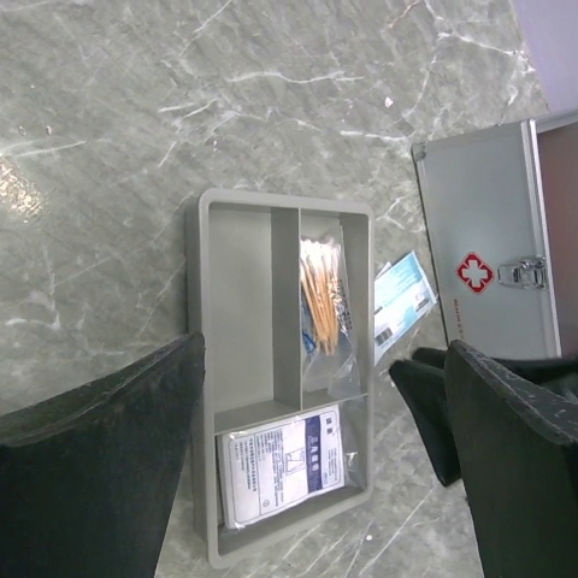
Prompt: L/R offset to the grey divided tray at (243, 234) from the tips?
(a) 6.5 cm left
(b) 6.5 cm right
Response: a

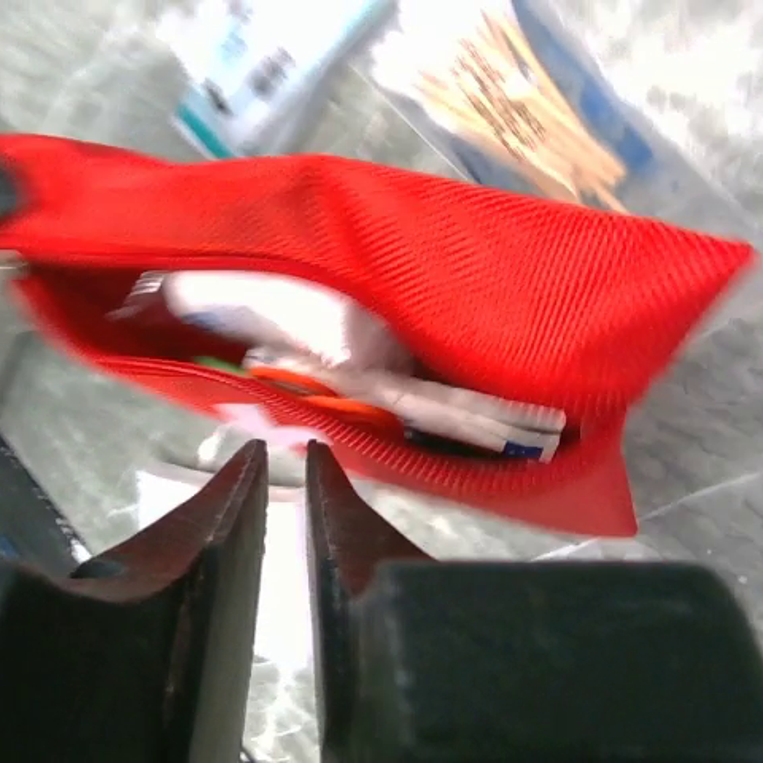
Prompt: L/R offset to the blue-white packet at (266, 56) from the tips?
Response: 1.1 cm left

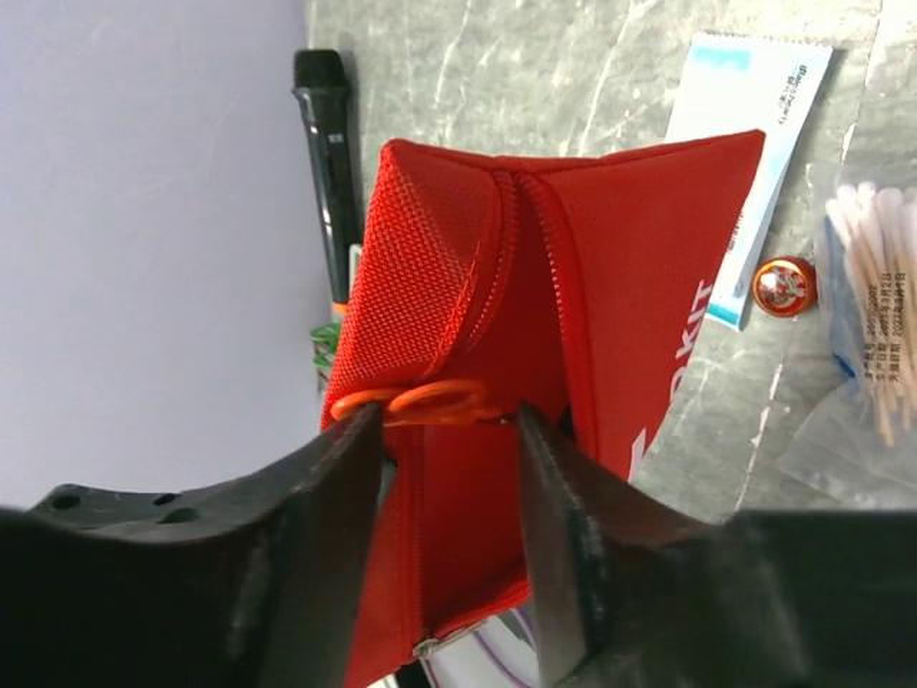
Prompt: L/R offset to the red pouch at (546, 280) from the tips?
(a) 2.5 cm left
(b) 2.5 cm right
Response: b

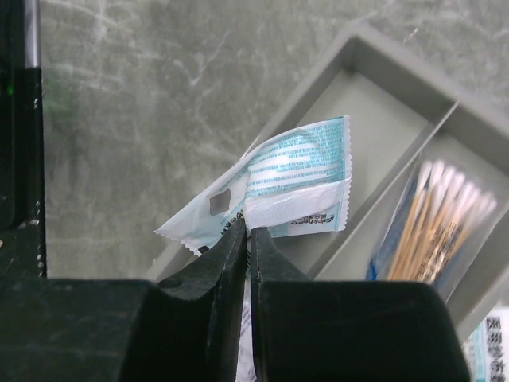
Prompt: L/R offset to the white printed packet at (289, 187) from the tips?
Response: 1.8 cm right

